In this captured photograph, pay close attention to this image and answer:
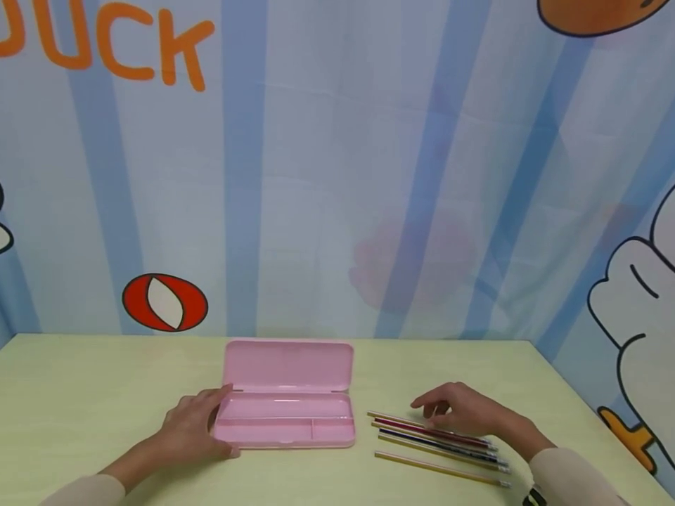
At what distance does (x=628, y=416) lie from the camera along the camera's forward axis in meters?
0.577

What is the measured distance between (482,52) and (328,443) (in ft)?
2.058

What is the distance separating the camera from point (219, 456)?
464 millimetres

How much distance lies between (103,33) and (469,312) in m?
0.757

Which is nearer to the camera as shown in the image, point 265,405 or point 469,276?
point 265,405

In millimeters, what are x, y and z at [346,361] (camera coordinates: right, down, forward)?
(14, 195, 589)

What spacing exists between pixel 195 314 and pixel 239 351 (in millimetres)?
144

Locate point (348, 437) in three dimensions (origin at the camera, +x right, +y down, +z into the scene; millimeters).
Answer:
(16, 292, 520)

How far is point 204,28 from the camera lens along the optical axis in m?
0.439

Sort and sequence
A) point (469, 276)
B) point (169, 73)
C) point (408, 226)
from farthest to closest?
point (469, 276) > point (408, 226) > point (169, 73)

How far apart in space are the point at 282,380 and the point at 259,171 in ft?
1.180

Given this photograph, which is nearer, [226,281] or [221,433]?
[221,433]

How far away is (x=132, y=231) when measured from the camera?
559 mm

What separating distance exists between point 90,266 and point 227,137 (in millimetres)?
329

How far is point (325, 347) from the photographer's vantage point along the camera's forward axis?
583mm

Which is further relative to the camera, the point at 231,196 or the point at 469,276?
the point at 469,276

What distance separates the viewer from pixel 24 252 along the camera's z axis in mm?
561

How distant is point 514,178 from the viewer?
615 millimetres

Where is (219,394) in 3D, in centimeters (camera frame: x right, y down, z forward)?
(-17.4, 23.1, 53.5)

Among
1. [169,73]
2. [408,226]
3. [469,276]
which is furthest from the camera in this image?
[469,276]

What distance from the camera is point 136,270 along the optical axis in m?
0.596

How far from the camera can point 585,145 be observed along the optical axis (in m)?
0.586

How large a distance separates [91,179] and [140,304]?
24.4 cm
